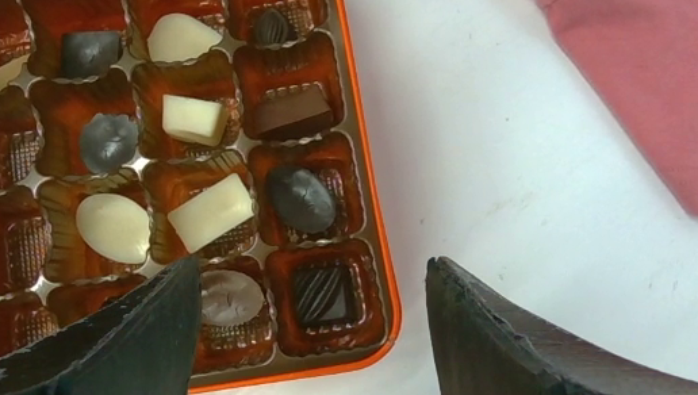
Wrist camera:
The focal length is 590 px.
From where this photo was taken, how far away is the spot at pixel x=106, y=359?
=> Approx. 8.2 cm.
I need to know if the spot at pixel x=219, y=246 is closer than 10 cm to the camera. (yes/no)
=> No.
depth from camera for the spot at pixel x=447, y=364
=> Approx. 12.6 cm.
